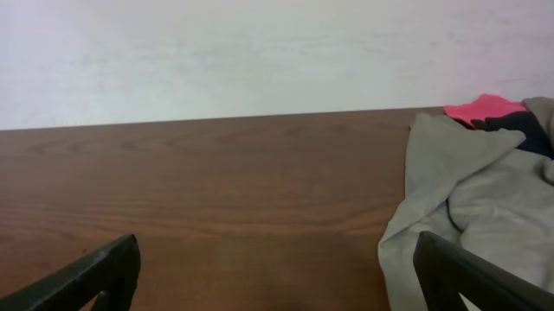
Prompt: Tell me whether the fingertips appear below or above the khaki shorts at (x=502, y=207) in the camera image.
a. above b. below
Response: b

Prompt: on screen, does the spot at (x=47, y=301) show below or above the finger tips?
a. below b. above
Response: a

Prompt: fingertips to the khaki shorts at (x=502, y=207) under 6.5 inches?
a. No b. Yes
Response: a

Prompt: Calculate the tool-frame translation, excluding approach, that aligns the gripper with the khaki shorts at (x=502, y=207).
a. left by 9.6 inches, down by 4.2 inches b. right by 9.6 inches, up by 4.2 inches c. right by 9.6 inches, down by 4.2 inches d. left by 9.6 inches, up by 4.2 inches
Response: c

